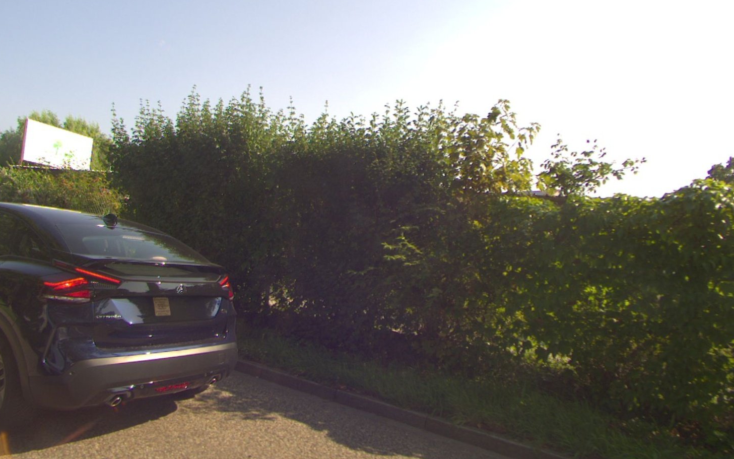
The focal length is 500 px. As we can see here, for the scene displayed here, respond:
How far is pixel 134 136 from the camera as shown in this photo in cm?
875

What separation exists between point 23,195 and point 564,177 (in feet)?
33.7

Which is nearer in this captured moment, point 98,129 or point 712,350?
point 712,350

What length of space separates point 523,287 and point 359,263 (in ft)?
6.34

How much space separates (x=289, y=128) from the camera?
770 cm

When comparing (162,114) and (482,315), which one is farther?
(162,114)

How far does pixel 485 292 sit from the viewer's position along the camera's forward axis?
5501 mm

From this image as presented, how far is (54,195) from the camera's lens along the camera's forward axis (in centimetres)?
1012

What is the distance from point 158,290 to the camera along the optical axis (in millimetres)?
3174

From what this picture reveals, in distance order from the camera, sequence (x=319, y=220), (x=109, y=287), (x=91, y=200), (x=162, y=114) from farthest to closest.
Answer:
(x=91, y=200) → (x=162, y=114) → (x=319, y=220) → (x=109, y=287)

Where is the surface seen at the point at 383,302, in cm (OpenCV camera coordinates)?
(21, 91, 646)

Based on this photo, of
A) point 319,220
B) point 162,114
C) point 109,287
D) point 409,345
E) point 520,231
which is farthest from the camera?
point 162,114

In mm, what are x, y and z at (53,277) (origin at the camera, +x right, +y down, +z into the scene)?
(-2027, 298, 3161)

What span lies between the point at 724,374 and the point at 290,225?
523cm

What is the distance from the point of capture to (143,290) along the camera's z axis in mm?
3056

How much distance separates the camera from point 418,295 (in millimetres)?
5860

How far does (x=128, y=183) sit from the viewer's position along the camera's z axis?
8.99 metres

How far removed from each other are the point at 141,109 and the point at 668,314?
329 inches

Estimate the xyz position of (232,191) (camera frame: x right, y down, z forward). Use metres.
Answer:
(-1.99, -0.55, 7.38)

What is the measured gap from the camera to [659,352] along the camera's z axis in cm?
466

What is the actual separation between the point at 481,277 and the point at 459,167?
4.50ft

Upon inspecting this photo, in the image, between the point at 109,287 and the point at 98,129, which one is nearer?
the point at 109,287

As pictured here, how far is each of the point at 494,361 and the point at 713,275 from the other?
224 cm
